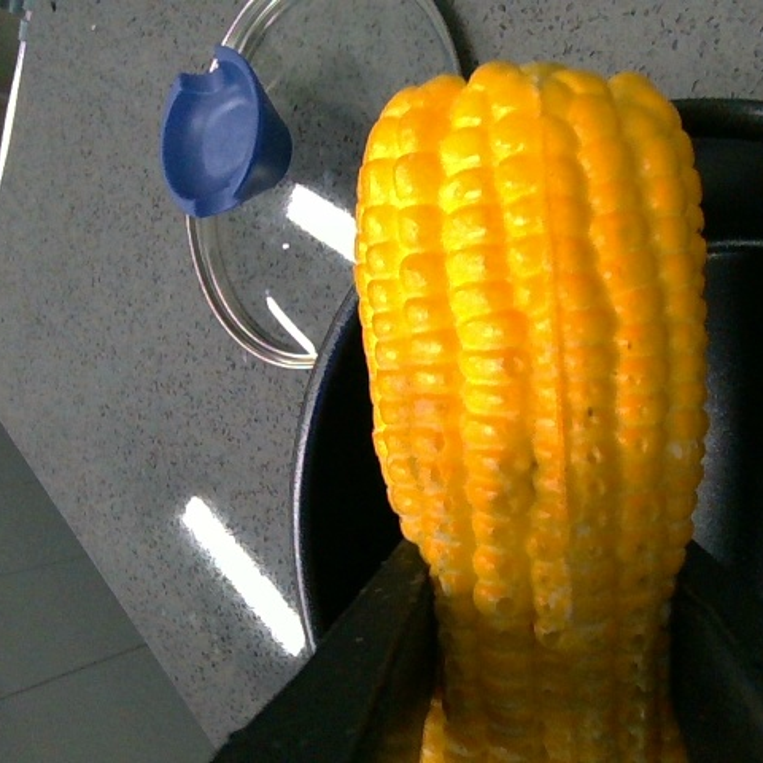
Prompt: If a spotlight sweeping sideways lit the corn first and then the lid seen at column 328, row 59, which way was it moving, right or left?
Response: left

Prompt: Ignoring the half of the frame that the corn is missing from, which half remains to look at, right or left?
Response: right

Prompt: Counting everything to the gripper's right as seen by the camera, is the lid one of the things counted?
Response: no

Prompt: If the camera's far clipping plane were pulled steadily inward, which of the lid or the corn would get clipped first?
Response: the lid

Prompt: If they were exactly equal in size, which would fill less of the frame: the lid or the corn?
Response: the lid

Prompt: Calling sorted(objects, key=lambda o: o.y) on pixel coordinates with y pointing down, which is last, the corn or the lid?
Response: the corn

